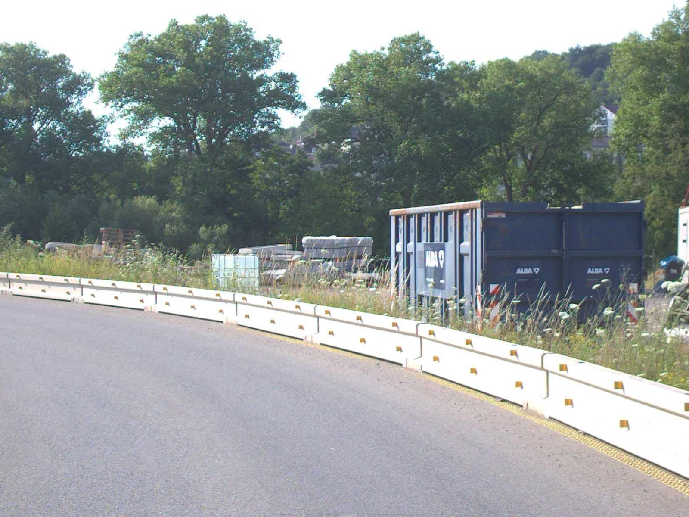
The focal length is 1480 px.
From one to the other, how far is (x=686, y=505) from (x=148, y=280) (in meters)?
21.3

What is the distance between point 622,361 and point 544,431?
1493 mm

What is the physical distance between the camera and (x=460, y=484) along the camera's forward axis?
8955 mm

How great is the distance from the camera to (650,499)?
8.55m

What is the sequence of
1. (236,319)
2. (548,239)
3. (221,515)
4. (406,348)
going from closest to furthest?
1. (221,515)
2. (406,348)
3. (548,239)
4. (236,319)

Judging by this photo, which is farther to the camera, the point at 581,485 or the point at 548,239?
the point at 548,239

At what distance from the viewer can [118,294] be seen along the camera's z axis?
2972 centimetres

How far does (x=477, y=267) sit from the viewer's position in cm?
2287

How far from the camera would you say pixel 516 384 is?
13321mm

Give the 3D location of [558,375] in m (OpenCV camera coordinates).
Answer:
(1.75, 0.95, 12.11)

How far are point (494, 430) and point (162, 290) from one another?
16.9 metres

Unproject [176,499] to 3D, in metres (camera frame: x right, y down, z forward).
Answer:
(-0.98, 1.39, 8.57)

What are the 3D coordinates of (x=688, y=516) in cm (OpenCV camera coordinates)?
(188, 140, 809)

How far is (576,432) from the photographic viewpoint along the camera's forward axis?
37.0 ft

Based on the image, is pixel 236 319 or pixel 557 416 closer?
pixel 557 416

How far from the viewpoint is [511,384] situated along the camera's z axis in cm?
1342

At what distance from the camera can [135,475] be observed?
9.44m

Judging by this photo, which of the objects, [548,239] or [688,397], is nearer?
[688,397]

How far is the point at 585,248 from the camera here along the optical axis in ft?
71.4

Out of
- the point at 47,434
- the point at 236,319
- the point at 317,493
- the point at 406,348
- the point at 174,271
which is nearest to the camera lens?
the point at 317,493

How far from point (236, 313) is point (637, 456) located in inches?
581

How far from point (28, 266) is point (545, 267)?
56.3 feet

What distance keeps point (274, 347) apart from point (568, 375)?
26.4 feet
